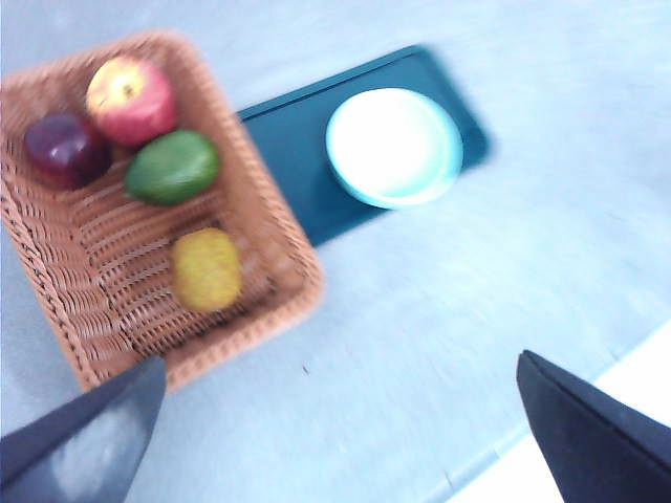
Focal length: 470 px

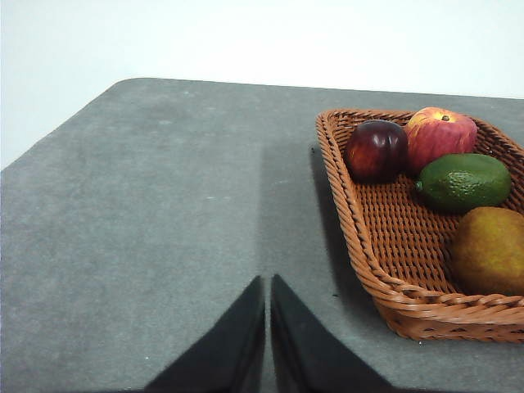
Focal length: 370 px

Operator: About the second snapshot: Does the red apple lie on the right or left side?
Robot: right
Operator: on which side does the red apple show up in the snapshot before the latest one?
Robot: left
